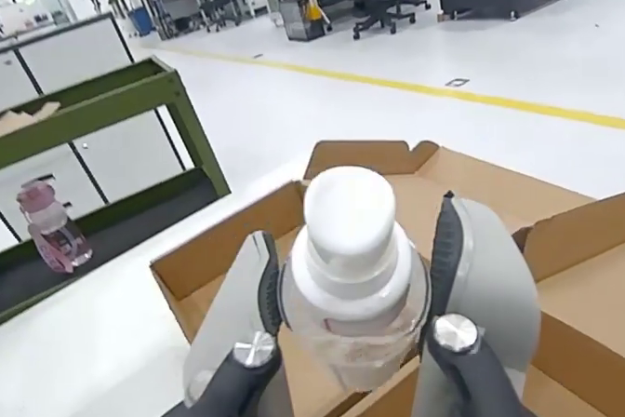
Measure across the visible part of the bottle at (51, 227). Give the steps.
Real size ≈ 21.7 cm
Edge pixels: (23, 185), (76, 266)
Apparent size = √((76 - 23)² + (266 - 185)²) = 97 px
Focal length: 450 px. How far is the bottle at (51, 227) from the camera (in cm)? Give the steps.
Distance from the camera = focal length × real size / apparent size = 450 × 21.7 / 97 = 100.7 cm
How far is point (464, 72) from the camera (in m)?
2.677
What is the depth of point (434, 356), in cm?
8.9
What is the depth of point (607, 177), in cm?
154.4
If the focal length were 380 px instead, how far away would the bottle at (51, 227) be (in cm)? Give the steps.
Distance from the camera = focal length × real size / apparent size = 380 × 21.7 / 97 = 85.0 cm
